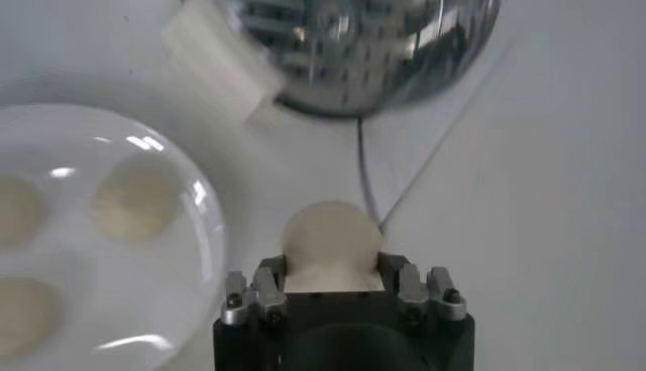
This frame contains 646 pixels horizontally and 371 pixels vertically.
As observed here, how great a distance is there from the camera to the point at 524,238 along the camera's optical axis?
2.226 ft

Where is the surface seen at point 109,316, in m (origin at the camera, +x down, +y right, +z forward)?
(0.145, -0.250, 0.382)

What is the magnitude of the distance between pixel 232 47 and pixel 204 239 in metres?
0.253

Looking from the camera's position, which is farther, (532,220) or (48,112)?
(532,220)

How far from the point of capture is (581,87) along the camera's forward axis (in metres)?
0.696

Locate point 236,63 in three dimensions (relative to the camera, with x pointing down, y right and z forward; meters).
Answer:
(-0.091, -0.063, 0.236)

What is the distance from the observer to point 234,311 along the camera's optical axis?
145 mm

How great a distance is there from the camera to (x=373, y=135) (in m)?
0.515

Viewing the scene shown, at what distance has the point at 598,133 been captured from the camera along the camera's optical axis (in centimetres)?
73.2

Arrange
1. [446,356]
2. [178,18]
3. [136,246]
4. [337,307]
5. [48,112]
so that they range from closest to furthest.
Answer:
[446,356]
[337,307]
[178,18]
[48,112]
[136,246]

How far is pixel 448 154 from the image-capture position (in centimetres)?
57.9

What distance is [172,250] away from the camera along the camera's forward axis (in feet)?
1.316

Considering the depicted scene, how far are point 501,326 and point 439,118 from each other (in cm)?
44.1

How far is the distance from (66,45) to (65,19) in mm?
27

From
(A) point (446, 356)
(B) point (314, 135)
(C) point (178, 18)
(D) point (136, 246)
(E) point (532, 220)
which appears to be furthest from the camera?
(E) point (532, 220)

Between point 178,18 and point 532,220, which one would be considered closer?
point 178,18

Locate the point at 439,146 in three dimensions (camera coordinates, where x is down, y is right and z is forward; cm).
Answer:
(-7.7, 19.6, 56.9)

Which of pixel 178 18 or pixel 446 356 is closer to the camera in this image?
pixel 446 356

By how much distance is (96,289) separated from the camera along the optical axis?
375 mm

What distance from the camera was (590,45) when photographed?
672 millimetres

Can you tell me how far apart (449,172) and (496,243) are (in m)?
0.187

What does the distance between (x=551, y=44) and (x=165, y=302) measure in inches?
32.46

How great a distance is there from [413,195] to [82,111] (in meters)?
0.458
